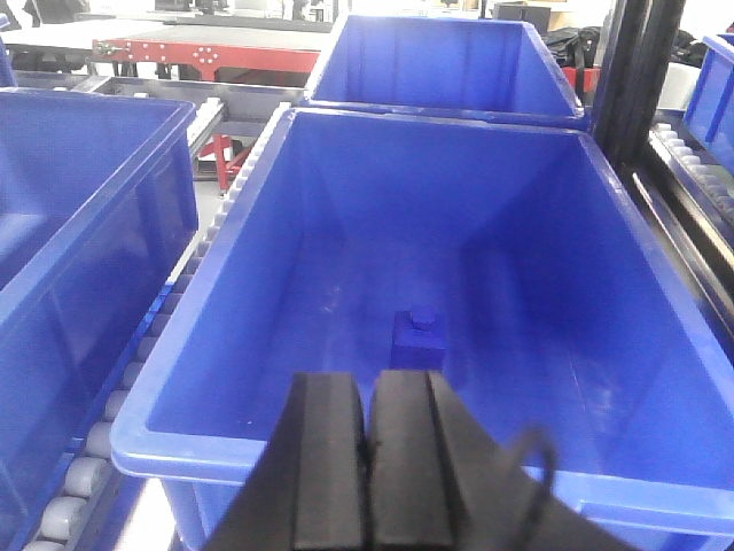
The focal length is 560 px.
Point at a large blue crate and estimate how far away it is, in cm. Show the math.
Pixel: (709, 114)
Opposite edges: (708, 37), (708, 149)
Span in pixels = 149 - 37 = 112 px
Physical span ≈ 19.2 cm
Distance from the camera = focal length × physical span / span in pixels = 560 × 19.2 / 112 = 96.0 cm
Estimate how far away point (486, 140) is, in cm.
65.6
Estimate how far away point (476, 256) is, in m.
0.72
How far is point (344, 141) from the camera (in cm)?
66.9
